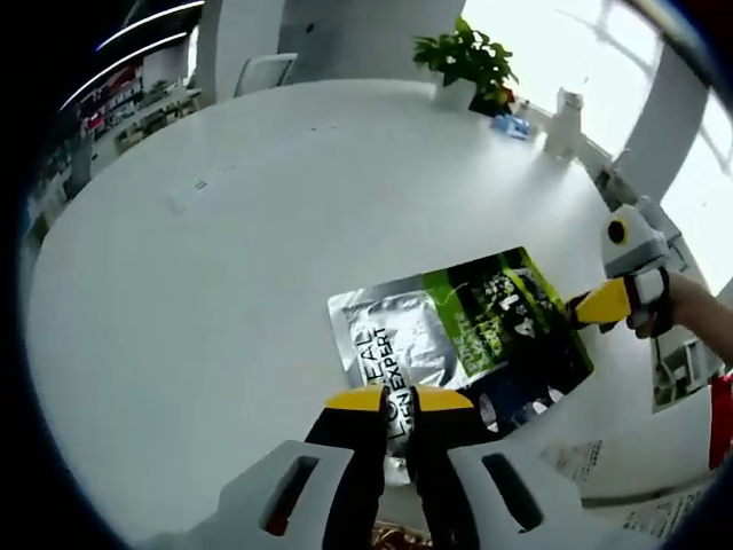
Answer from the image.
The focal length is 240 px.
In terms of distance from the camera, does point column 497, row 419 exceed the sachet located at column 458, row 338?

No.

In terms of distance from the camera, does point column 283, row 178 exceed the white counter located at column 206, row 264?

Yes.

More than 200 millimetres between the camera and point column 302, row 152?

Yes.

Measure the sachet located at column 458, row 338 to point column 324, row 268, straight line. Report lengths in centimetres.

Just about 10.0 centimetres.

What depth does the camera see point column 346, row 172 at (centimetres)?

Approximately 24.4 centimetres.

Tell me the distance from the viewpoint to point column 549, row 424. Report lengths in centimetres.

Around 11.8 centimetres.

